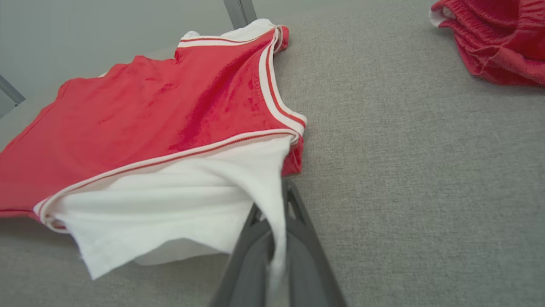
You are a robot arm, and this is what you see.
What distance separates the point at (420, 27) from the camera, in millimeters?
~275 mm.
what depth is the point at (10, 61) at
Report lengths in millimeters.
~895 mm.
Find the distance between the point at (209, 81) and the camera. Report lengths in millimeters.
~280 mm.
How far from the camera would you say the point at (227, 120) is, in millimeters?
~244 mm.
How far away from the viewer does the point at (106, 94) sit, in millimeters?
~356 mm.
